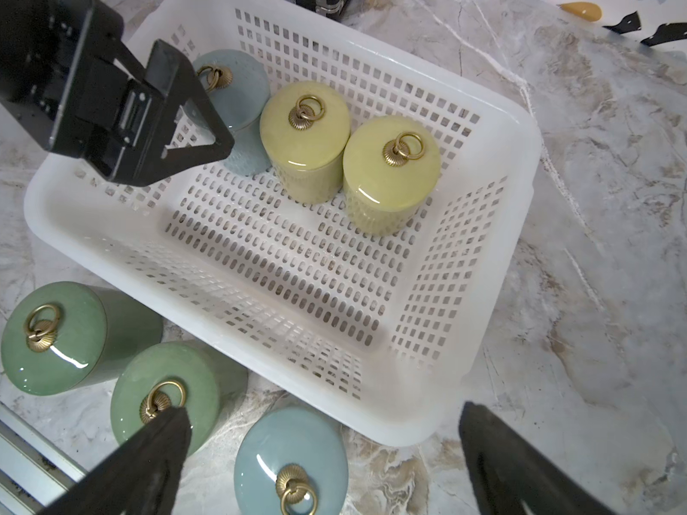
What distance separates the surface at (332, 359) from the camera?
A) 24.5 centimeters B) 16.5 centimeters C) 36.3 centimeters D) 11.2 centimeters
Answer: A
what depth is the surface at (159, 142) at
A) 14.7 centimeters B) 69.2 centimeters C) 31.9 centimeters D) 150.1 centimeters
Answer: A
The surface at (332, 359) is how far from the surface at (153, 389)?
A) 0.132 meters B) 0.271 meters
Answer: A
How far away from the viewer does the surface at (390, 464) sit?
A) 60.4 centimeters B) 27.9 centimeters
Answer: B
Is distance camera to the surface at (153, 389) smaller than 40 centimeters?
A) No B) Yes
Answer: B
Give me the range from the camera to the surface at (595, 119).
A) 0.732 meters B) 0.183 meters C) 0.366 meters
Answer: C
